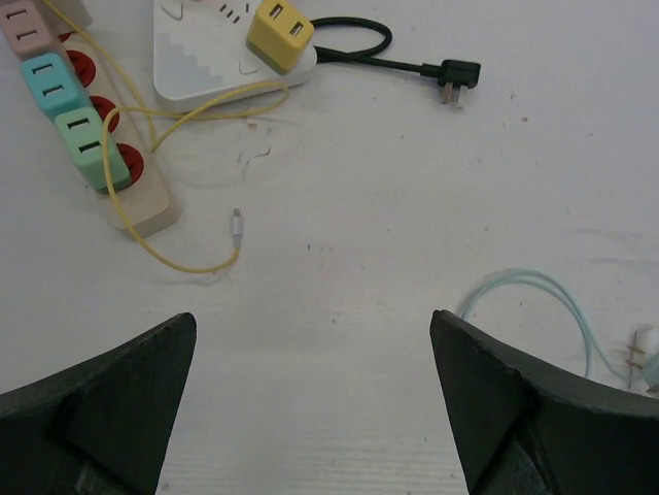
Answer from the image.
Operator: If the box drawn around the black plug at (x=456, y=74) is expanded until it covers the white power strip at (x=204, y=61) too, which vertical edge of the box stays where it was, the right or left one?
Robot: right
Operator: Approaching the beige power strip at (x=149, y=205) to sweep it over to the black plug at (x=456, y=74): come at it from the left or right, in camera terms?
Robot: left
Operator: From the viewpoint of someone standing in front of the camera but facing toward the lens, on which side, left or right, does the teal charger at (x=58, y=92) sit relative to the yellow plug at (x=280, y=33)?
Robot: right
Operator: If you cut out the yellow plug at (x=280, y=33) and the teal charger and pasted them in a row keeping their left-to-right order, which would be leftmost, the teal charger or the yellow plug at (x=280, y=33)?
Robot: the teal charger
